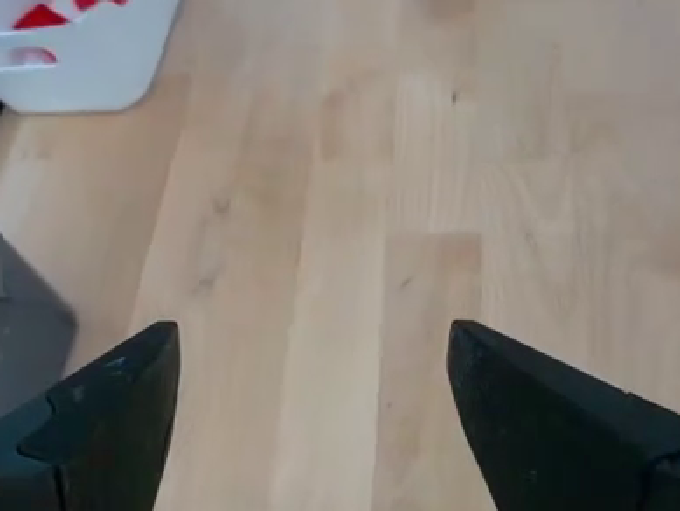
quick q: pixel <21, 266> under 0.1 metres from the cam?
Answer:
Nope.
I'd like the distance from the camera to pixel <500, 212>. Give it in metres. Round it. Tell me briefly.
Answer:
Roughly 0.31 metres.
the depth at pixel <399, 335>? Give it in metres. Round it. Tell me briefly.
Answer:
The depth is 0.28 metres.
